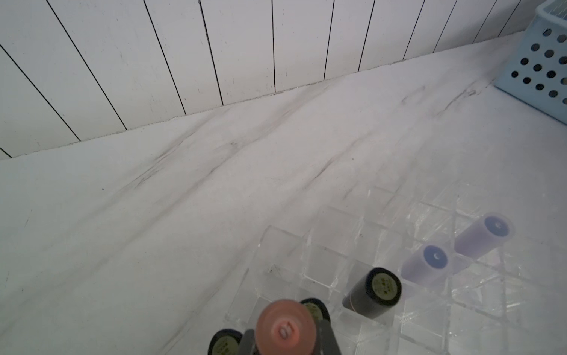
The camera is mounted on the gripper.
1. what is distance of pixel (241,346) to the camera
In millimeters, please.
80 millimeters
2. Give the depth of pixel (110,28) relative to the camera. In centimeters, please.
24.8 centimeters
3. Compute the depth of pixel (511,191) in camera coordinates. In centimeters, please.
25.5 centimeters
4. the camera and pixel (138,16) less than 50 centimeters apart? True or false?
true
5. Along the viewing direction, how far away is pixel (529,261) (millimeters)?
217 millimeters
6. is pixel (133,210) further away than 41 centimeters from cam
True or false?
false
